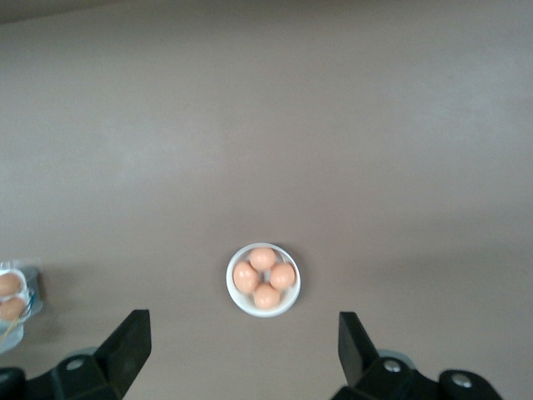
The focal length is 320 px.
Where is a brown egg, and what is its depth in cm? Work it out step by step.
Location: (267, 297)
Opposite edges: (254, 296), (280, 296)
Size in the image = 280 - 254 = 26 px
Actual size ~ 4.1 cm
Distance = focal length * actual size / size in the image = 320 * 4.1 / 26 = 50.5 cm
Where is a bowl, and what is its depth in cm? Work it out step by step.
Location: (243, 300)
Opposite edges: (263, 242), (263, 317)
Size in the image = 317 - 242 = 75 px
Actual size ~ 11.9 cm
Distance = focal length * actual size / size in the image = 320 * 11.9 / 75 = 50.8 cm
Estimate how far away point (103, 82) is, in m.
0.548
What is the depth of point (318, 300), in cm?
55.7
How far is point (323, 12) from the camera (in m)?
0.506
